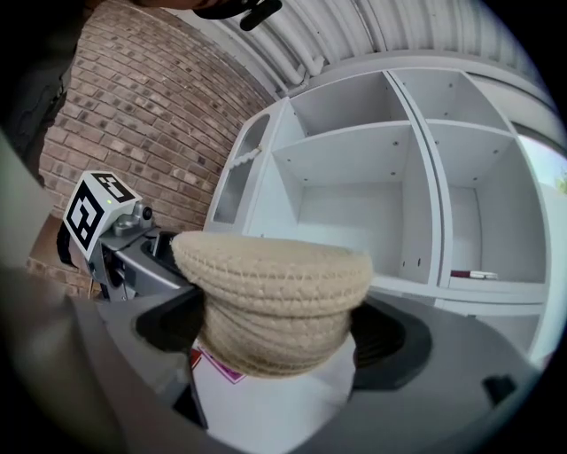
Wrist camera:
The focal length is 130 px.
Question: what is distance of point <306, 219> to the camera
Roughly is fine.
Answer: 0.54 m

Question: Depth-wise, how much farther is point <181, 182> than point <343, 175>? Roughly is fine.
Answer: 0.10 m

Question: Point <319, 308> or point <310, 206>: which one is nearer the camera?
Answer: Point <319, 308>

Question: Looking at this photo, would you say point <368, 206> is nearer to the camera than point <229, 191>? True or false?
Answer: True

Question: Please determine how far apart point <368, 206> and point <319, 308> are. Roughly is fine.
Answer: 0.45 m

